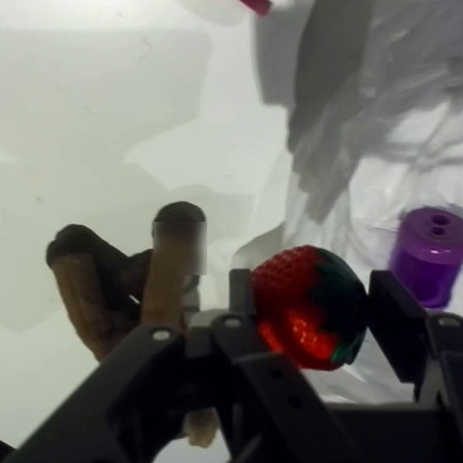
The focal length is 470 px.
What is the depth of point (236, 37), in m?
0.247
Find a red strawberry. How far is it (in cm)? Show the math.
Pixel: (299, 315)
Opposite edges: (304, 245), (318, 369)
Size in pixels = sqrt((318 - 304)^2 + (369 - 245)^2) = 125 px
Real size: about 4.4 cm
Distance = focal length * real size / size in pixels = 470 * 4.4 / 125 = 16.5 cm
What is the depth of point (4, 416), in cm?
49.0
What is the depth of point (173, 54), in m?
0.252
